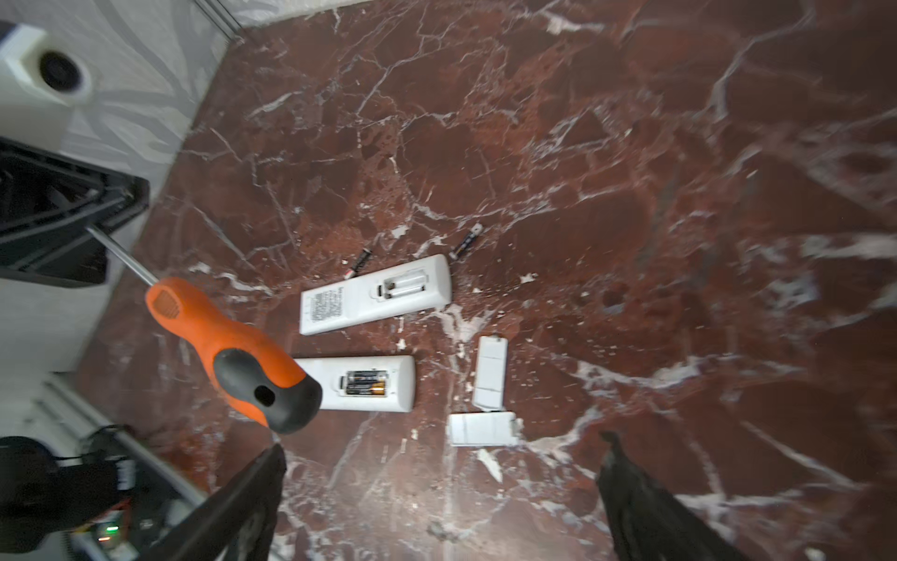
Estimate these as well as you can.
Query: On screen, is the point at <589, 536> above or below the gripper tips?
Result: Below.
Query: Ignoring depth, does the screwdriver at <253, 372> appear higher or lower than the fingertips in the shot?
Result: Higher.
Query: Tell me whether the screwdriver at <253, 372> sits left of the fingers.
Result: Yes.
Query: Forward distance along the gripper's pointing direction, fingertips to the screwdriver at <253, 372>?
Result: 1.8 inches.
